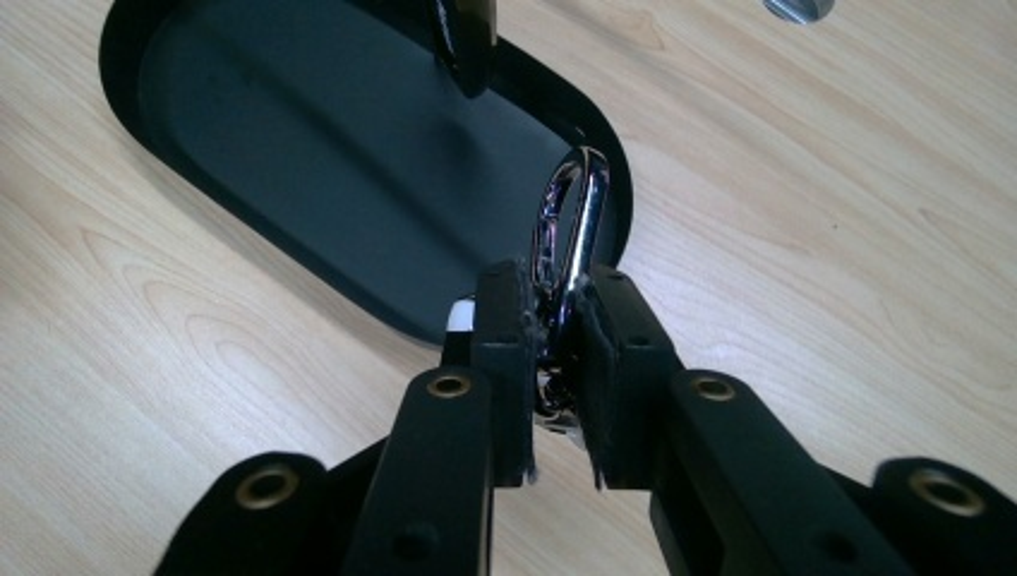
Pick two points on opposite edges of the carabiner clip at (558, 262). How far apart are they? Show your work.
True size: about 3.5 cm
Opposite edges: (544, 324), (585, 148)
Size in the image = sqrt((585 - 544)^2 + (324 - 148)^2) = 181 px
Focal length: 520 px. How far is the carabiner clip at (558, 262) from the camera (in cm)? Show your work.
Distance = focal length * true size / size in the image = 520 * 3.5 / 181 = 10.1 cm
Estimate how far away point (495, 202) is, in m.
0.28
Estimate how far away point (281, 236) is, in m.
0.27
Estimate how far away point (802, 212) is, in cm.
29.1
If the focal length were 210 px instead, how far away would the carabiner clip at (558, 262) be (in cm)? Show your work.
Distance = focal length * true size / size in the image = 210 * 3.5 / 181 = 4.1 cm
